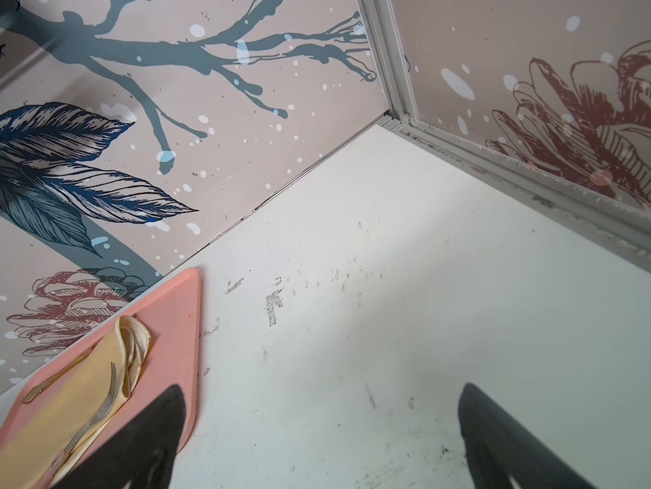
The point at (5, 396) and the point at (584, 389) differ in depth, and the closer of them is the point at (584, 389).
Seen from the camera, of the point at (580, 376) and the point at (546, 220) the further one is the point at (546, 220).
The camera sees the point at (608, 26) at a depth of 8.2 in.
The nearer to the camera, of the point at (84, 406) and the point at (479, 338), is the point at (479, 338).
The real-world distance between the point at (608, 26) and the point at (546, 220) is approximately 5.6 in.
Measured in 3D, the distance from the point at (584, 389) to the point at (84, 406) is 21.4 in.
